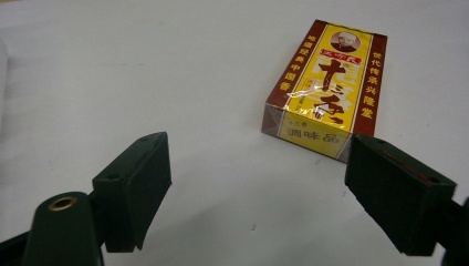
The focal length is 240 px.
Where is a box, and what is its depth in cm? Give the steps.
Location: (321, 103)
Edges: (280, 78), (377, 101)
Apparent size = √((377 - 280)² + (101 - 78)²) = 100 px
Real size ≈ 5.8 cm
Depth = focal length × real size / apparent size = 240 × 5.8 / 100 = 13.9 cm
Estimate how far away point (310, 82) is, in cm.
14.9
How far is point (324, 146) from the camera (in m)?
0.137
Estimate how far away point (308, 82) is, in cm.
14.9
